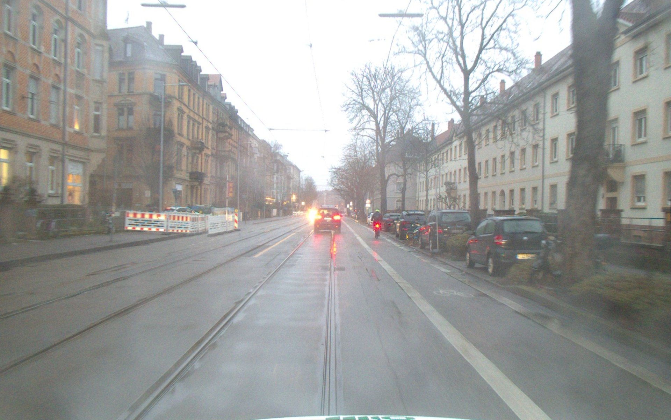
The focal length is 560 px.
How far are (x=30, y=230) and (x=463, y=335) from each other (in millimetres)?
18644

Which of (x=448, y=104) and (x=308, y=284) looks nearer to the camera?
(x=308, y=284)

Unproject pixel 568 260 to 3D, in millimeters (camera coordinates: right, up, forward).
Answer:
(4437, -998, 11013)

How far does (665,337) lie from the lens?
7021 millimetres

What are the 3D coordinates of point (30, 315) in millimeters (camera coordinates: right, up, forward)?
(-4322, -1448, 7852)

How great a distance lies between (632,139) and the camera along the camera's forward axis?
2853 centimetres

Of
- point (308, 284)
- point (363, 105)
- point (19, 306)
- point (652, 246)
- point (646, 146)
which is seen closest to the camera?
point (19, 306)

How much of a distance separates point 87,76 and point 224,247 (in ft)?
54.2

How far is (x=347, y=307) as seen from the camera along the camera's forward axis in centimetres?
909

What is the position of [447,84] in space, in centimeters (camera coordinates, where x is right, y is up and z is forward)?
(433, 471, 2286)

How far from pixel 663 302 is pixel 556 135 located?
32869 millimetres

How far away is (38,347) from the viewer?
614 cm

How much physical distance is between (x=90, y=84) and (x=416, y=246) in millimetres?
25270

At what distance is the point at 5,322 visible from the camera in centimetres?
721

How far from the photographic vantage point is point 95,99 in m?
39.5

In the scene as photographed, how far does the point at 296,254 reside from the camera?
64.5ft

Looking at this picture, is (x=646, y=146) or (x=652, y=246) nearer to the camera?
(x=652, y=246)

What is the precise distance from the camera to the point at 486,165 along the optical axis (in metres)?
56.1

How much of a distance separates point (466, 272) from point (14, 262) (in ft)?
41.1

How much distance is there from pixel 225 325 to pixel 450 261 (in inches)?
528

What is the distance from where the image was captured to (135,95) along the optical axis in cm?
5813

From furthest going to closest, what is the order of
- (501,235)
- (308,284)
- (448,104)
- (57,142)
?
1. (57,142)
2. (448,104)
3. (501,235)
4. (308,284)

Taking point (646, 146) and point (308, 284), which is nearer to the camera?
point (308, 284)
